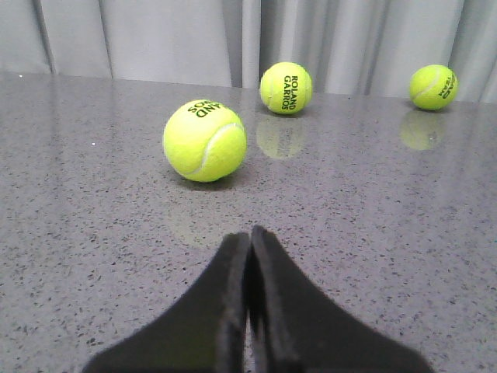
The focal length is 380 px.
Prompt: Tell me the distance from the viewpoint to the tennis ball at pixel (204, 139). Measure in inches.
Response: 11.2

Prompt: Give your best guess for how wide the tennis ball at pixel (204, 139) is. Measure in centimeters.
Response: 6.6

